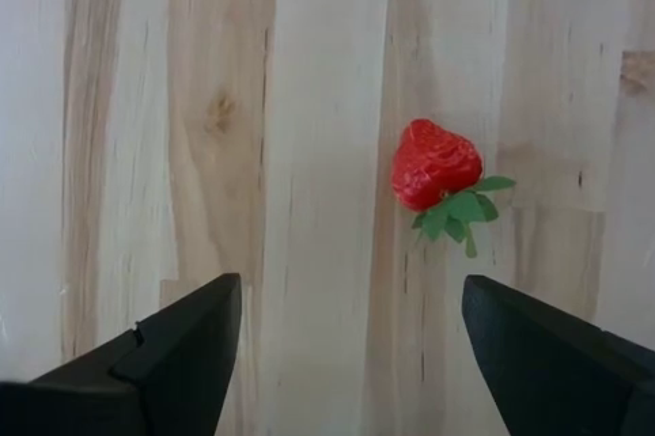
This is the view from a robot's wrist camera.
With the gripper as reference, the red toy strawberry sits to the right.
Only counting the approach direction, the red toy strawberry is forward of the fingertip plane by 5 centimetres.
